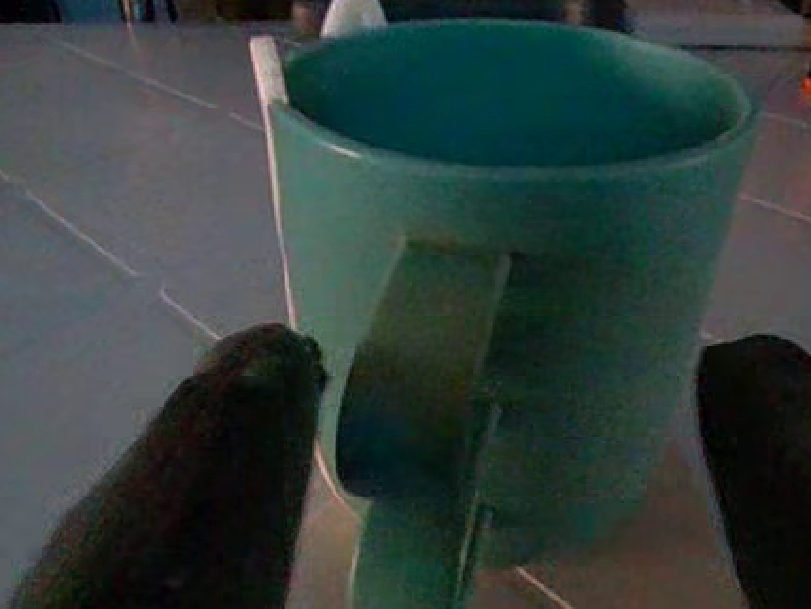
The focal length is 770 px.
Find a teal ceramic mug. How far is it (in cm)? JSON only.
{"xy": [505, 193], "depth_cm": 8.7}
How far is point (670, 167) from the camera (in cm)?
9.1
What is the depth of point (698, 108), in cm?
13.3
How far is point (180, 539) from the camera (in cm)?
6.2
